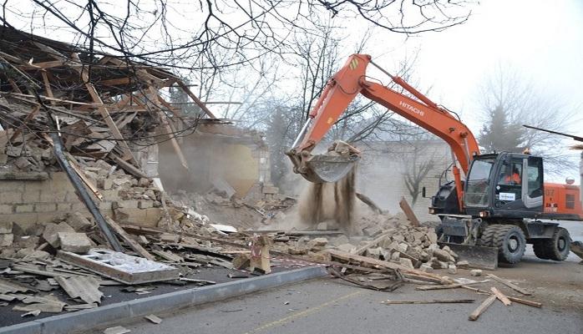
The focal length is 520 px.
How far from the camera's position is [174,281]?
26.8 feet

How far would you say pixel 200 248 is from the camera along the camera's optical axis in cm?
1112

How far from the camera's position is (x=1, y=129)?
11359 millimetres

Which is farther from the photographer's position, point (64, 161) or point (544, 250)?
point (544, 250)

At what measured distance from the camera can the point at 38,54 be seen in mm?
13734

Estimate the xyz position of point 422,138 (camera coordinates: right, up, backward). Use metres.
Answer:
(9.39, 2.07, -37.41)

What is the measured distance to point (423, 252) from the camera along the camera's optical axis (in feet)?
41.2

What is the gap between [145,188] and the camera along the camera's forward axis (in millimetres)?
13930

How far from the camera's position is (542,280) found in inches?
437

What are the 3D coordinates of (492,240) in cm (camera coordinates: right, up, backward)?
(490, -178, -1270)

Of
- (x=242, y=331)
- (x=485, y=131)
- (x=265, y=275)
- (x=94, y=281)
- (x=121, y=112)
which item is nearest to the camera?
(x=242, y=331)

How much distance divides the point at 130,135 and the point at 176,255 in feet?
22.6

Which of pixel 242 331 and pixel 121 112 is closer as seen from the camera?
pixel 242 331

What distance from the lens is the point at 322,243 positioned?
13156 millimetres

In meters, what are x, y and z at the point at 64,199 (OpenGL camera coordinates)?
(-5.00, -0.71, -11.48)

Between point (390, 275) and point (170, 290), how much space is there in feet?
15.1

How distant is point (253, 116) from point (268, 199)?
13427mm

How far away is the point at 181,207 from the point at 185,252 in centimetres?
456

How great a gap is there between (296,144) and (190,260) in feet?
13.8

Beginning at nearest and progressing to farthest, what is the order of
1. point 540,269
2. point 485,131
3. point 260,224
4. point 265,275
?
point 265,275, point 540,269, point 260,224, point 485,131

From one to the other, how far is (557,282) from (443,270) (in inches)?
91.4

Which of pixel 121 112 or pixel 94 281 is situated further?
pixel 121 112

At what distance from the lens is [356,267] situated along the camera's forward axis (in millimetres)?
10688
